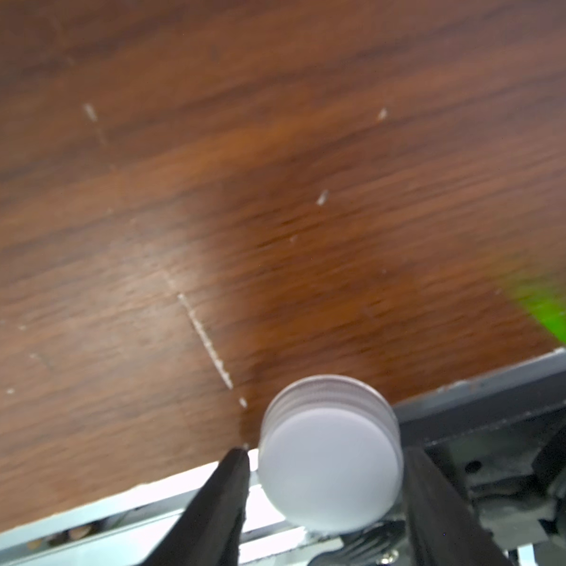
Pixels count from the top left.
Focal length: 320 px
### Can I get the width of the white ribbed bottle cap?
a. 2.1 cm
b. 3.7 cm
b

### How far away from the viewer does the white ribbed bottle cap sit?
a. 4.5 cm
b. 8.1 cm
b

